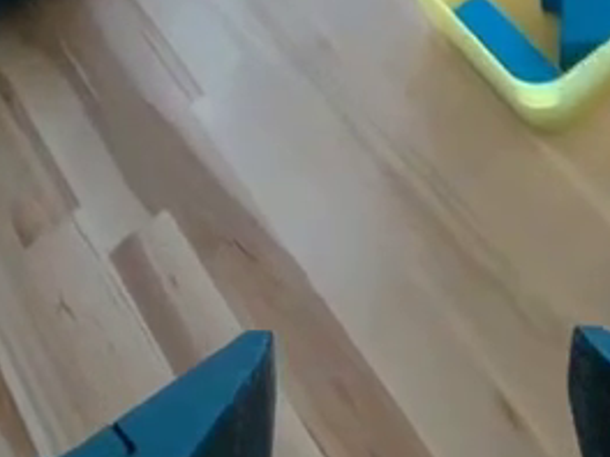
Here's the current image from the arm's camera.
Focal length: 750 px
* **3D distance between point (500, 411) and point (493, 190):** 11 cm
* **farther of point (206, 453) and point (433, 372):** Point (433, 372)
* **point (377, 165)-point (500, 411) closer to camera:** Point (500, 411)
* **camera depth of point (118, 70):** 49 cm
